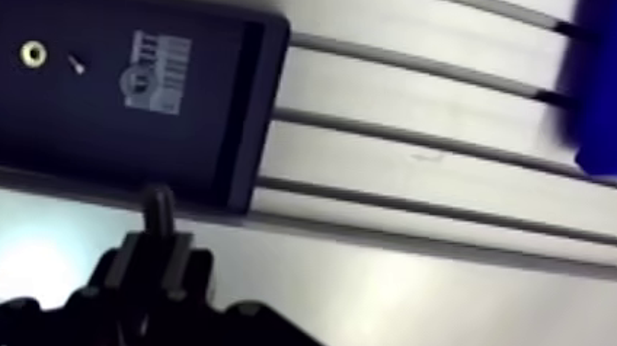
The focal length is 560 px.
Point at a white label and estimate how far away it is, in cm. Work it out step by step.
Pixel: (156, 74)
Edges: (128, 68), (186, 77)
Size in pixels = √((186 − 128)² + (77 − 68)²) = 59 px
True size ≈ 3.7 cm
Depth = focal length × true size / size in pixels = 560 × 3.7 / 59 = 35.1 cm
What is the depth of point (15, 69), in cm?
33.9
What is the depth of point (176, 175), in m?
0.373
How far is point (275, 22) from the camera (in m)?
0.305
